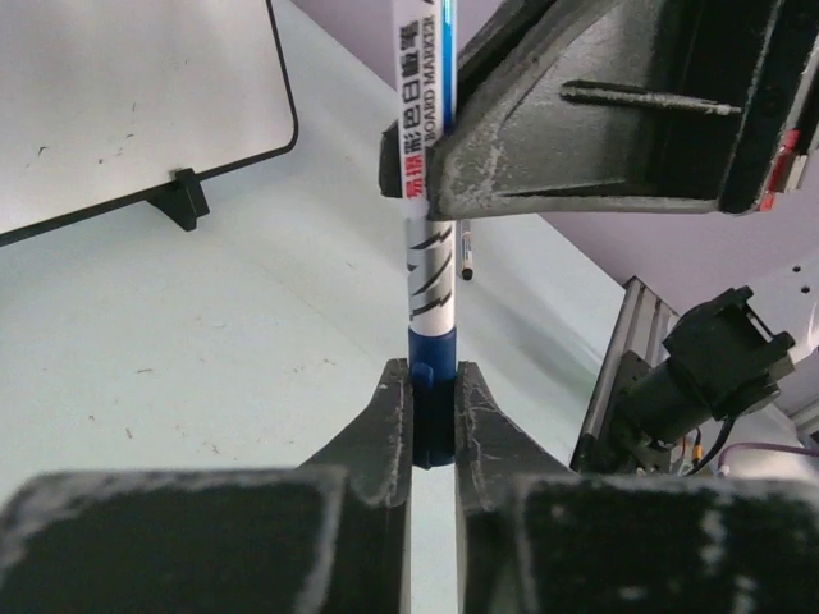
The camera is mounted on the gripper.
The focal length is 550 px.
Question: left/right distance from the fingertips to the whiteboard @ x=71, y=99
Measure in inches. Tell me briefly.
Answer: Roughly 7.7 inches left.

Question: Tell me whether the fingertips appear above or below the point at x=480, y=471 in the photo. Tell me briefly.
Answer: The fingertips appear above the point at x=480, y=471 in the photo.

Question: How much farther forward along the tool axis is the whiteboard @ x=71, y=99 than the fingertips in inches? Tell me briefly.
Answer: 7.4 inches from the fingertips.

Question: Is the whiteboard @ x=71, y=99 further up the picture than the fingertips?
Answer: Yes.

